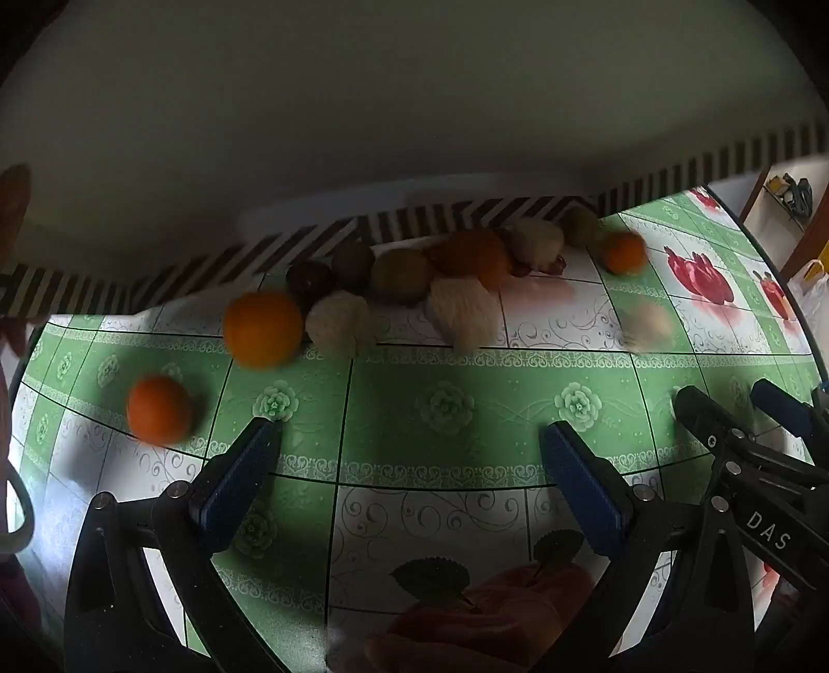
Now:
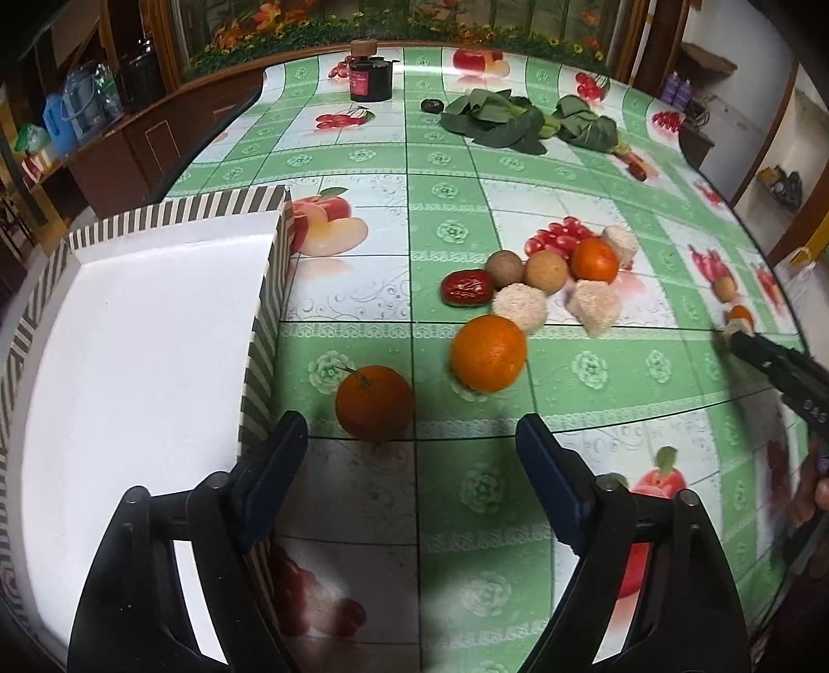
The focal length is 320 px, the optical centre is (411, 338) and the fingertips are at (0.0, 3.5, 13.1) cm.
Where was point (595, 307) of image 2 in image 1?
[455, 315]
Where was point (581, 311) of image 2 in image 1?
[438, 323]
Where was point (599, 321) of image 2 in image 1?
[460, 334]
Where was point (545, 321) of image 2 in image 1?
[378, 337]
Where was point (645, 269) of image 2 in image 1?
[586, 275]
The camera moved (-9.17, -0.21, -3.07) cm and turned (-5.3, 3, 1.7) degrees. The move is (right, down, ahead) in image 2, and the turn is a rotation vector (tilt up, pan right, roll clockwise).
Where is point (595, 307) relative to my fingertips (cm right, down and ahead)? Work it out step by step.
In image 1: (455, 315)
Lens distortion: too large to triangulate
Estimated depth ≈ 15.8 cm
Right of the camera ≈ 10.3 cm
Down from the camera ≈ -1.7 cm
Offset = (right, down, depth) − fingertips = (10.3, -1.7, 15.8) − (0.0, 3.5, 13.1) = (10.3, -5.2, 2.7) cm
Between the fingers? no
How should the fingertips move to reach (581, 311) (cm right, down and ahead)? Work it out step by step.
In image 1: (438, 323)
Lens distortion: too large to triangulate
Estimated depth ≈ 16.3 cm
Right of the camera ≈ 9.7 cm
Down from the camera ≈ -1.5 cm
Offset = (right, down, depth) − fingertips = (9.7, -1.5, 16.3) − (0.0, 3.5, 13.1) = (9.7, -5.0, 3.2) cm
Between the fingers? no
